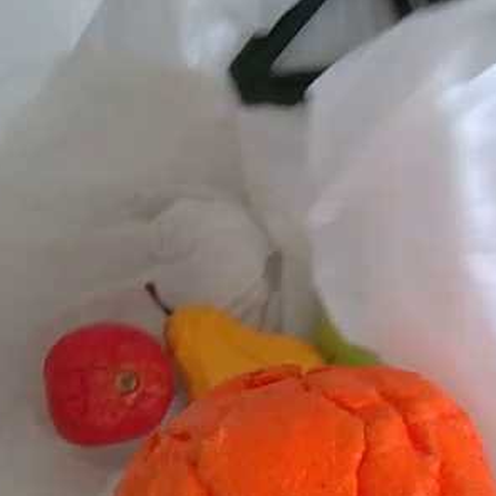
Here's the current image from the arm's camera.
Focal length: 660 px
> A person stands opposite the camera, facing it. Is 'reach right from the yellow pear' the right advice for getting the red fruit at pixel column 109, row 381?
Yes.
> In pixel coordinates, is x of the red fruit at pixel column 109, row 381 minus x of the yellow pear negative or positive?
Negative.
